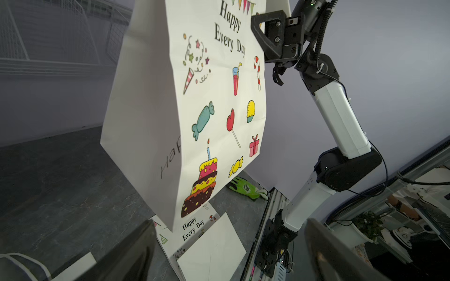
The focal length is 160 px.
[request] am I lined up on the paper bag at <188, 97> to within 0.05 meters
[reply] No.
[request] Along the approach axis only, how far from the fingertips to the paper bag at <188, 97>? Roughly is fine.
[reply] About 0.06 meters.
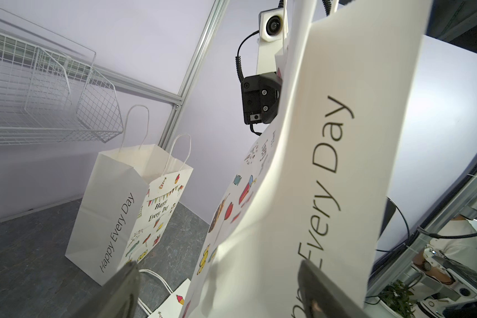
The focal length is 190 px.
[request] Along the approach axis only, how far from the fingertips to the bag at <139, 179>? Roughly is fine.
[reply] About 0.26 meters.
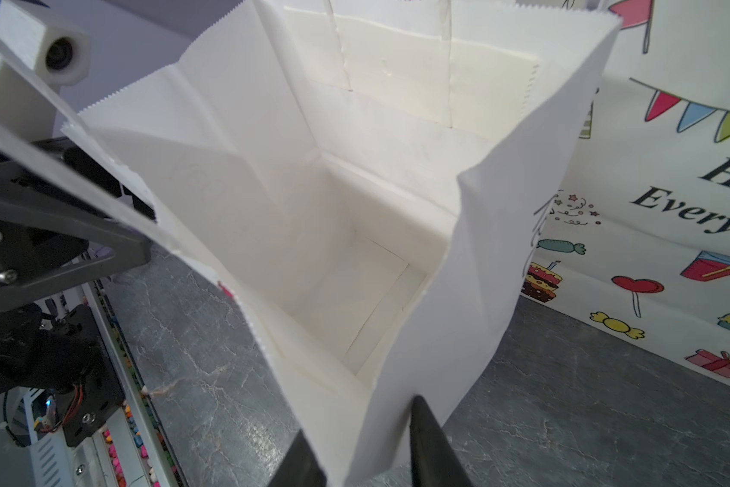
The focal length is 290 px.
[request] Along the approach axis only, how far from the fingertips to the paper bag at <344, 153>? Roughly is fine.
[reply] About 0.18 meters.
